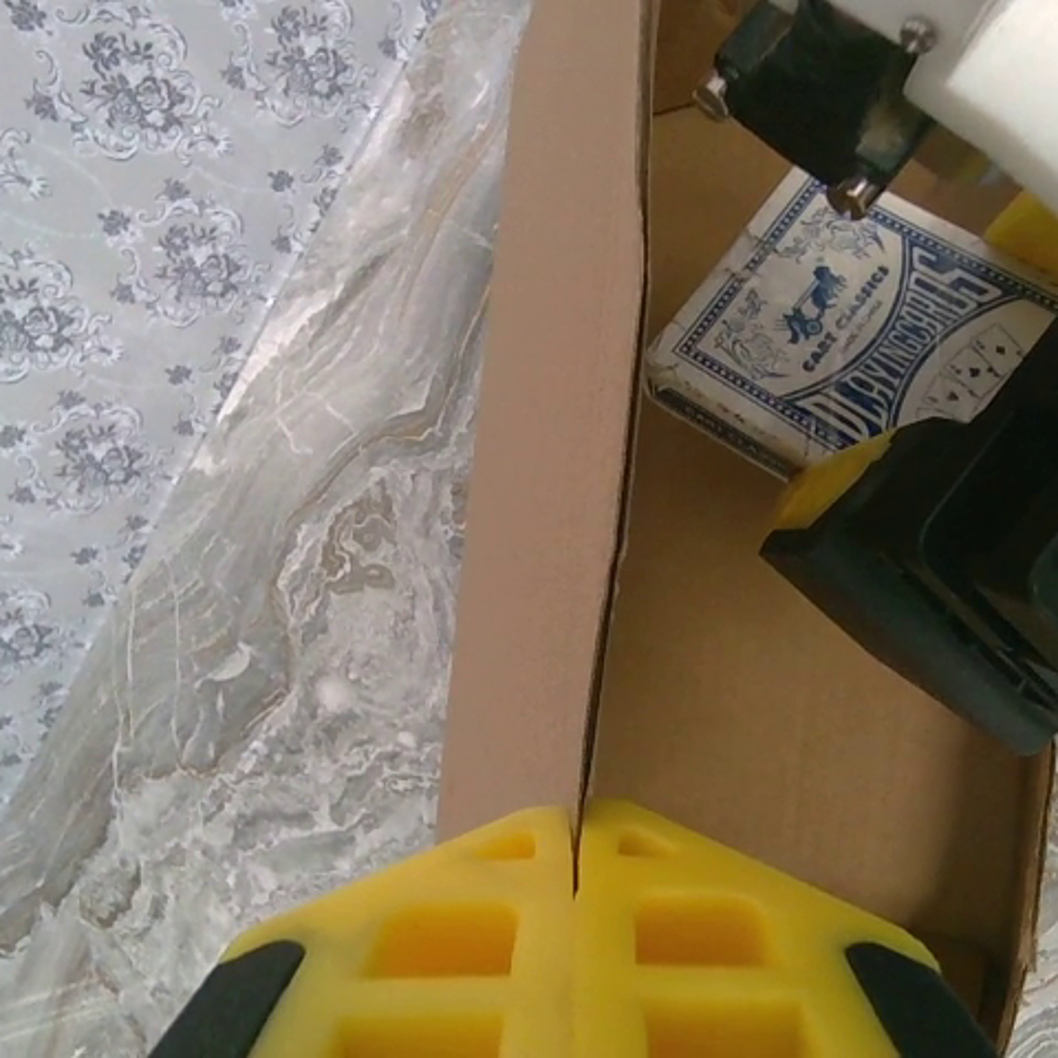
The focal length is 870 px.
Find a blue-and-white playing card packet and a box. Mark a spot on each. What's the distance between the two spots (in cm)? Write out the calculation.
Blue-and-white playing card packet: at (834, 331), depth ~ 18.5 cm
Box: at (862, 810), depth ~ 23.5 cm
Offset across the image ~ 12.1 cm
Depth offset = 23.5 - 18.5 = 5.0 cm
Total distance = sqrt(offset across the image**2 + depth offset**2) = sqrt(12.1**2 + 5.0**2) = 13.1 cm
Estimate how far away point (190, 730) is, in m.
0.43
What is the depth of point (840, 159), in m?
0.10
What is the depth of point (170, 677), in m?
0.45
